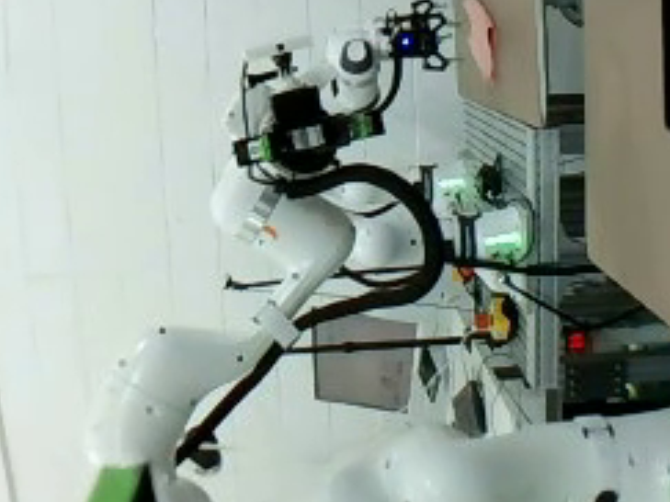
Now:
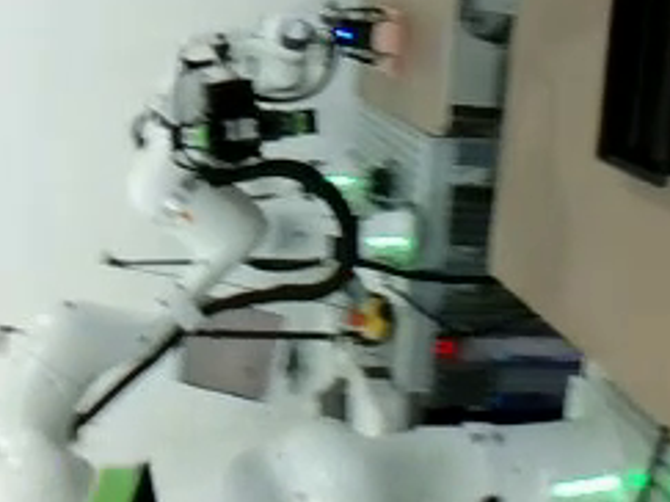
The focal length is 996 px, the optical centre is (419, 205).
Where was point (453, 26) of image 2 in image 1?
[543, 13]
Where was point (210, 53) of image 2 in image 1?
[272, 65]
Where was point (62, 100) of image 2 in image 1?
[170, 132]
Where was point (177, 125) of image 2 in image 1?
[245, 140]
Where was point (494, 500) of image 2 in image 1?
[612, 495]
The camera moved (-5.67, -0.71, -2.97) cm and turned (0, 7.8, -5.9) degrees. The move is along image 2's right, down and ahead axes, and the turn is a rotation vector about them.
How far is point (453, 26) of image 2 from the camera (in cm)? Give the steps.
Match in image 1: (543, 13)
Lens distortion: small
With the camera's turn undone = (543, 13) rotated by (0, -7.8, 5.9) degrees = (426, 21)
Parallax in x = 426 - 453 = -27 px
Pixels from centre = 426 - 419 = 7 px
Depth = (focal length × move right - pixels from centre × move ahead) / parallax = (996 × (-5.67) - 7 × (-2.97)) / (-27) = (-5647.32 - (-20.79)) / (-27) = -5626.53 / (-27) = 208.4 cm
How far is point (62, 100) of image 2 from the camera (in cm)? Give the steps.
Match in image 1: (170, 132)
Lens distortion: too large to triangulate
Estimated depth ≈ 335.6 cm
